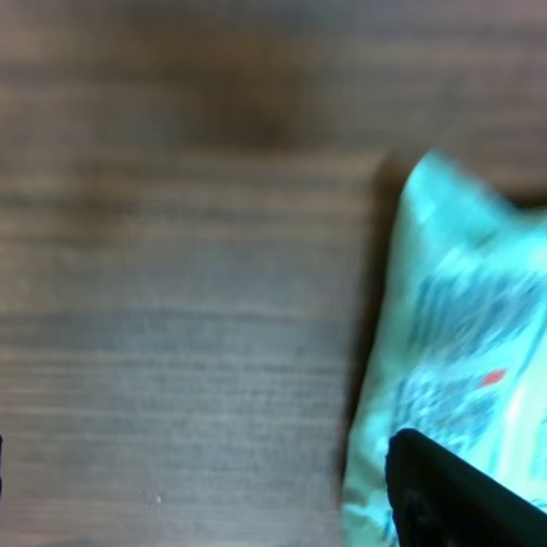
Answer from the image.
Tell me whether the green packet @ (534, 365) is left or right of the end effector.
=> right
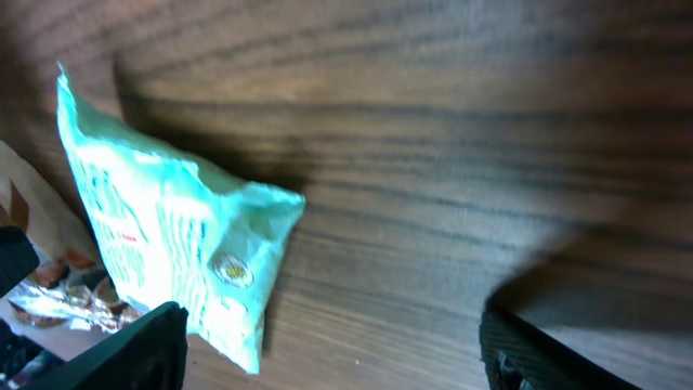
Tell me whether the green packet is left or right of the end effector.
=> left
